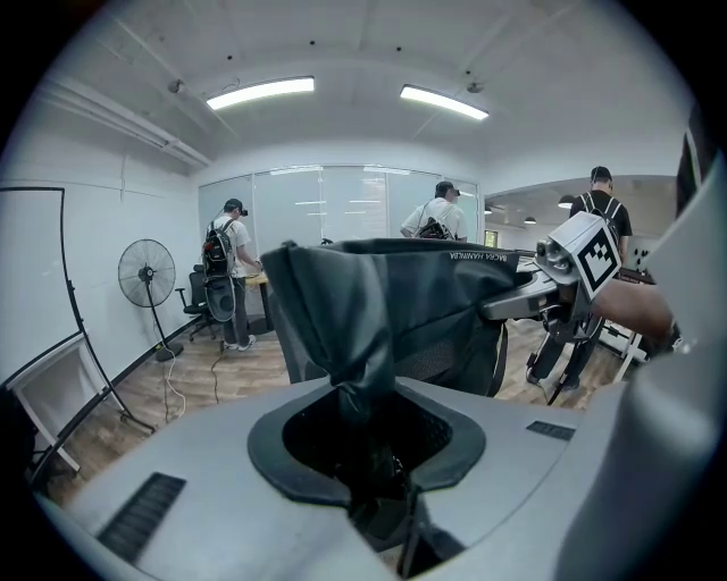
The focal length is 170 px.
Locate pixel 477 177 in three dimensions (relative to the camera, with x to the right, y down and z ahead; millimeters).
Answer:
(2479, -2451, 2954)

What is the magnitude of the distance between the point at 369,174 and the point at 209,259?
8.807 feet

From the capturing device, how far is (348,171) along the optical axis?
2570 mm

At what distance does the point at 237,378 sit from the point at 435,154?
456.2 centimetres

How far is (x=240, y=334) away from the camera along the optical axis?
1.693 meters

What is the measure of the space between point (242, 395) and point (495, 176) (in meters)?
5.307

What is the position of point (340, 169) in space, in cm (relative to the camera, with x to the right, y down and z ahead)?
(-40.9, -202.7, 254.0)

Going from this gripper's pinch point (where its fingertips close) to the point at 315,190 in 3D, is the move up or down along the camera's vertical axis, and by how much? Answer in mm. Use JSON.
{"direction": "up", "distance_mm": 1702}

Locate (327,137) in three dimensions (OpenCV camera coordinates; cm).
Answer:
(-63.1, -261.3, 234.7)

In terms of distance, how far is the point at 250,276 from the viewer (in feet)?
6.991

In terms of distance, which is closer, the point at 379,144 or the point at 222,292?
the point at 222,292

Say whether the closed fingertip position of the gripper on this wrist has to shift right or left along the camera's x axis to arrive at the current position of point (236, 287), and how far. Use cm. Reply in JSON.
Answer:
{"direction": "left", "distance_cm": 135.9}

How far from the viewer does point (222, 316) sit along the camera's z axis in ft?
4.828

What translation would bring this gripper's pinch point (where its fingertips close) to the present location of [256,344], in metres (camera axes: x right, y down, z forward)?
(-1.347, 0.634, 1.751)

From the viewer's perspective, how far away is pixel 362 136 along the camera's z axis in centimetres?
243.3

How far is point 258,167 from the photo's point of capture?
228.0 centimetres

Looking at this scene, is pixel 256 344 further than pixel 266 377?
Yes

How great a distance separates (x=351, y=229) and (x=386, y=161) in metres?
1.418

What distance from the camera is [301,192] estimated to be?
2524 mm

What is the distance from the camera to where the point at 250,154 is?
2.186m

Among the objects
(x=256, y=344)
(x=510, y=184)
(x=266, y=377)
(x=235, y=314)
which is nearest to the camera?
(x=266, y=377)

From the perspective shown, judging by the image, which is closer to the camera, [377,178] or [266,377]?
[266,377]

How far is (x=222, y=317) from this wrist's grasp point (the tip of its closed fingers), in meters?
2.033

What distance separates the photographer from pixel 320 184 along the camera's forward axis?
8.356 feet

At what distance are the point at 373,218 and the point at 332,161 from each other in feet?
3.995

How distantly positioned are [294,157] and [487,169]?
13.012 ft

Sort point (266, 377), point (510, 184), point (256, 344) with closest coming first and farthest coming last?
point (266, 377) < point (256, 344) < point (510, 184)
